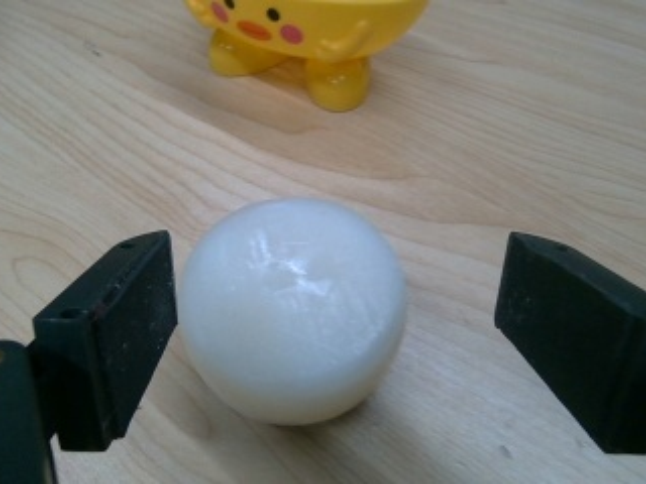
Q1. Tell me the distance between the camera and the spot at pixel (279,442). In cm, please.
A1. 13.1 centimetres

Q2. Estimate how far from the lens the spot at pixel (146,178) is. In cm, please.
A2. 18.7 centimetres

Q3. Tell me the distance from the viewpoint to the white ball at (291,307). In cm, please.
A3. 11.4 centimetres

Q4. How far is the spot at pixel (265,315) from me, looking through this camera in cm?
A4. 11.3 centimetres

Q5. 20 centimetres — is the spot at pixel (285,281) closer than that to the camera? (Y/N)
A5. Y

